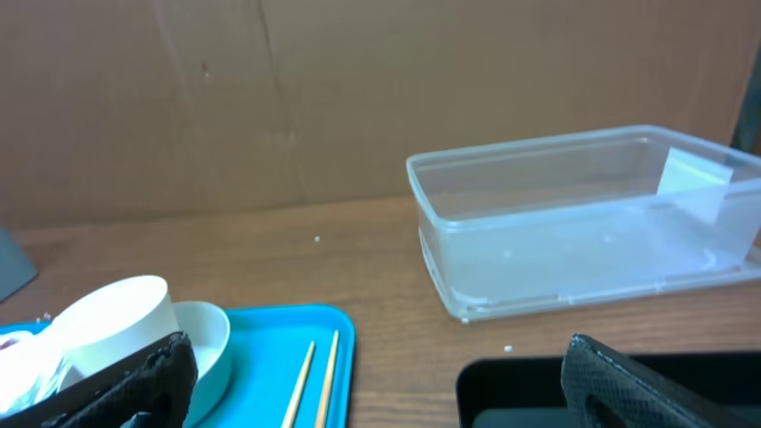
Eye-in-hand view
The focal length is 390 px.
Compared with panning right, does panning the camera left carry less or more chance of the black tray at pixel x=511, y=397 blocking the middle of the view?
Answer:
less
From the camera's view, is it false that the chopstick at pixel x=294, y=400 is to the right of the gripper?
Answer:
yes
